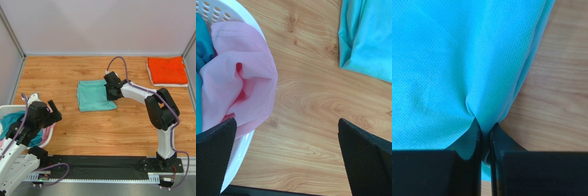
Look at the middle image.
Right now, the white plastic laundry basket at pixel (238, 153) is 85 mm from the gripper tips.
